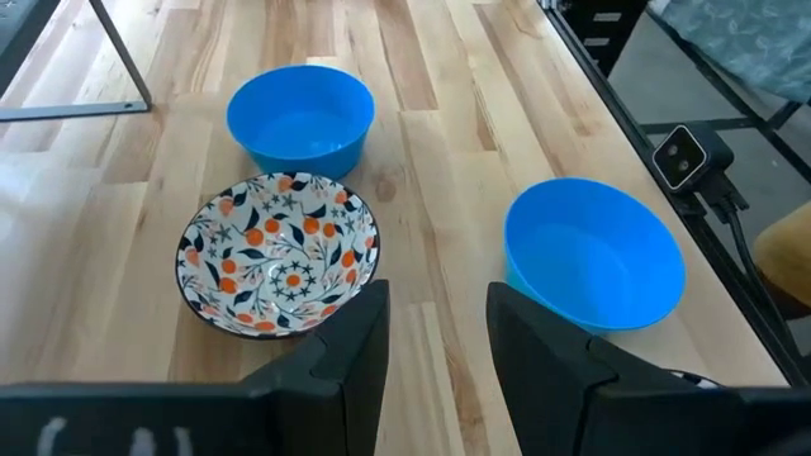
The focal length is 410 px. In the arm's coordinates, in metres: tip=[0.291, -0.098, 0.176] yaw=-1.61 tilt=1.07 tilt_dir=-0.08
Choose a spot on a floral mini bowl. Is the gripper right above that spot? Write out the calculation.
Floral mini bowl: at (276, 257)
Where the gripper would land: below the picture
Gap right in the picture: about -0.095 m
Gap up in the picture: about 0.121 m
Picture right, in the arm's axes = (cos(yaw), sin(yaw)) = (cos(-1.61), sin(-1.61)) = (-0.039, -0.999)
Picture up, in the arm's axes = (-sin(yaw), cos(yaw)) = (0.999, -0.039)
Move = gap right * picture right + gap up * picture up = -0.095 * (-0.039, -0.999) + 0.121 * (0.999, -0.039) = (0.125, 0.090) m
Goal = tip + move = (0.291, -0.098) + (0.125, 0.090) = (0.416, -0.008) m
Length of the move = sqrt(0.125^2 + 0.090^2) = 0.154 m
Lined up (within 0.02 m)? 0.154 >= 0.02, so no
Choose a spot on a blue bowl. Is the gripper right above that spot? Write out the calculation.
Blue bowl: at (596, 264)
Where the gripper would land: below the picture
Gap right in the picture: about 0.147 m
Gap up in the picture: about 0.134 m
Picture right, in the arm's axes = (cos(yaw), sin(yaw)) = (cos(-1.61), sin(-1.61)) = (-0.039, -0.999)
Picture up, in the arm's axes = (-sin(yaw), cos(yaw)) = (0.999, -0.039)
Move = gap right * picture right + gap up * picture up = 0.147 * (-0.039, -0.999) + 0.134 * (0.999, -0.039) = (0.128, -0.152) m
Goal = tip + move = (0.291, -0.098) + (0.128, -0.152) = (0.419, -0.250) m
Length of the move = sqrt(0.128^2 + (-0.152)^2) = 0.199 m
Lined up (within 0.02 m)? 0.199 >= 0.02, so no
